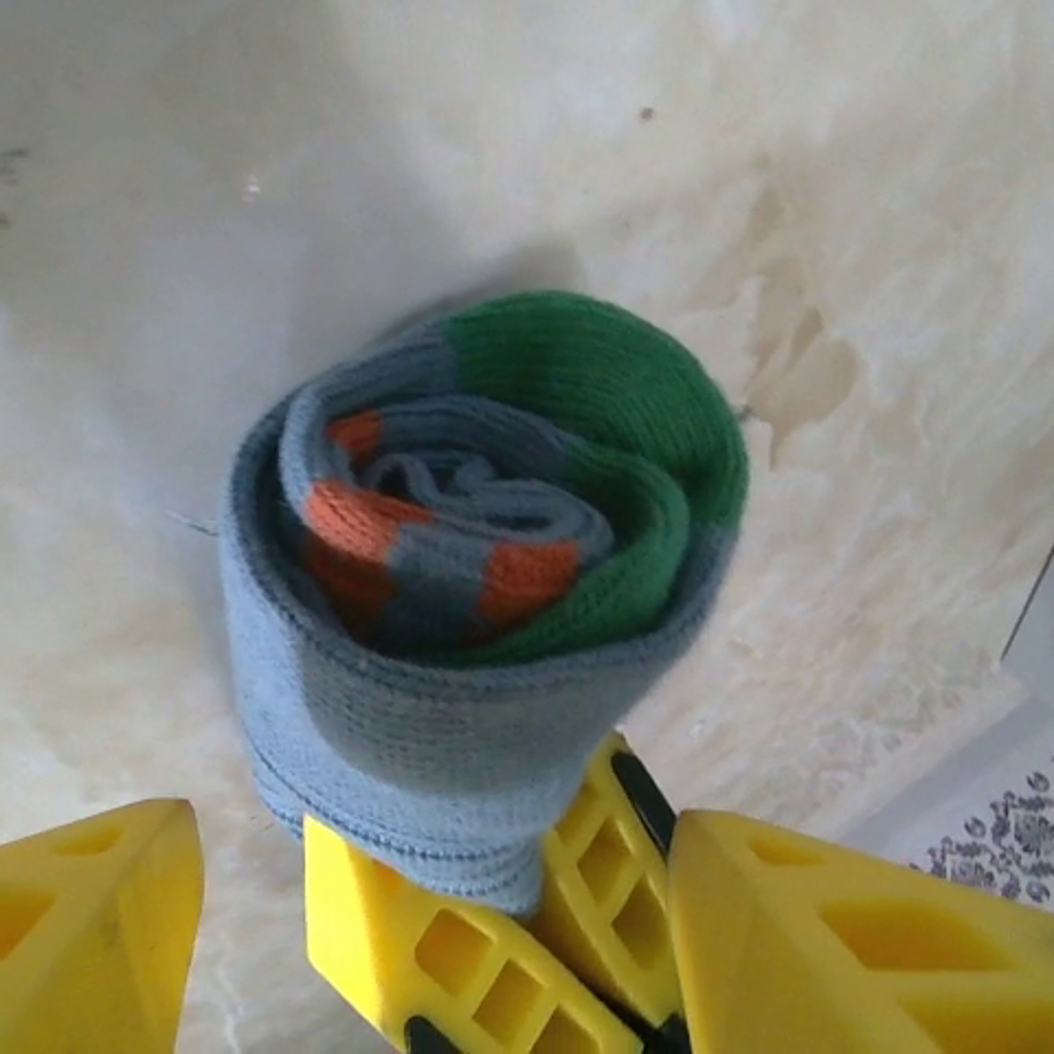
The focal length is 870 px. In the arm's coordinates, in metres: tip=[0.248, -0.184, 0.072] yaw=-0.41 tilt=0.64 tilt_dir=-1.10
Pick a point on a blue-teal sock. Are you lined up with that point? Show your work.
Blue-teal sock: pixel (444, 659)
Where the gripper would land if it went straight down: (236, 504)
Gap right in the picture ≈ 0.010 m
Gap up in the picture ≈ 0.010 m, after correcting for the viewing angle (in raw pixels, the point is below the landing spot)
Picture right, in the arm's axes = (cos(yaw), sin(yaw)) = (cos(-0.41), sin(-0.41)) = (0.917, -0.399)
Picture up, in the arm's axes = (-sin(yaw), cos(yaw)) = (0.399, 0.917)
Move = gap right × picture right + gap up × picture up = 0.010 × (0.917, -0.399) + 0.010 × (0.399, 0.917) = (0.013, 0.005) m
Goal = tip + move = (0.248, -0.184) + (0.013, 0.005) = (0.261, -0.179) m
Distance to move = √(0.013² + 0.005²) = 0.014 m
Lined up (within 0.02 m)? 0.014 < 0.02, so yes
